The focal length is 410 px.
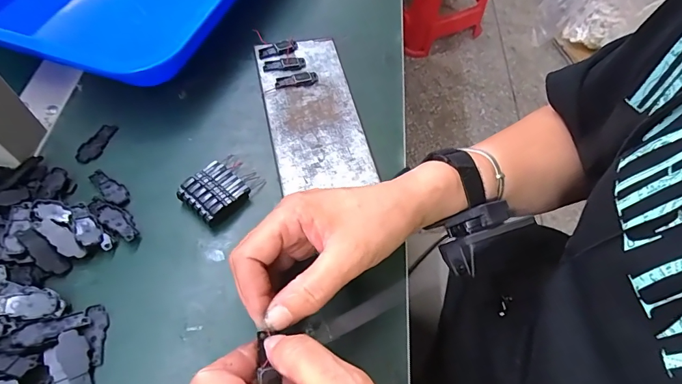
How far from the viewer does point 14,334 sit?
0.817 ft

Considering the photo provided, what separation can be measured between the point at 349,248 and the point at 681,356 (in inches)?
6.41

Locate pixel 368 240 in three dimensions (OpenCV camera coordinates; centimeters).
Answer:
(1.6, 2.9, 24.0)

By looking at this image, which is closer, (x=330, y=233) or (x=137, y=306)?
(x=330, y=233)

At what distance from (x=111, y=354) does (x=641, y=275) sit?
0.306 meters

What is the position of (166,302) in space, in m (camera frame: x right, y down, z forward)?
(-0.120, 0.076, 0.280)

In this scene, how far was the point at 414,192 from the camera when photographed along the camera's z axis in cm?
26.4

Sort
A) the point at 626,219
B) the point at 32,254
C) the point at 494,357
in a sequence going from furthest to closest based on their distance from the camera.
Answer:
the point at 494,357 → the point at 32,254 → the point at 626,219

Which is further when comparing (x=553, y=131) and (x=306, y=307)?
(x=553, y=131)

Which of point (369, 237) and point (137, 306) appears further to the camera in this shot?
point (137, 306)

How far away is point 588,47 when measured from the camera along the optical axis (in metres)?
1.420

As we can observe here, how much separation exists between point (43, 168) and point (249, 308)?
0.720 ft

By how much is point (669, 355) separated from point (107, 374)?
1.005ft

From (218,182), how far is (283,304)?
12.9cm

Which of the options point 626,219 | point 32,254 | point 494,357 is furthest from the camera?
point 494,357

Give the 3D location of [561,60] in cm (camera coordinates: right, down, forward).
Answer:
(80.6, -48.0, 149.3)

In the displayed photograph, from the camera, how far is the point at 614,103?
10.93 inches

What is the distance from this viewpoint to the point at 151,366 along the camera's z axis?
0.848ft

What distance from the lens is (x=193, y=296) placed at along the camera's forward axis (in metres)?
0.284

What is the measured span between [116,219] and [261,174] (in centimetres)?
11.1

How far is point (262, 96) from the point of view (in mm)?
370

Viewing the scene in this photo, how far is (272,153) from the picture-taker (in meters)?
0.343

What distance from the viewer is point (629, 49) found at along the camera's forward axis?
0.914 feet
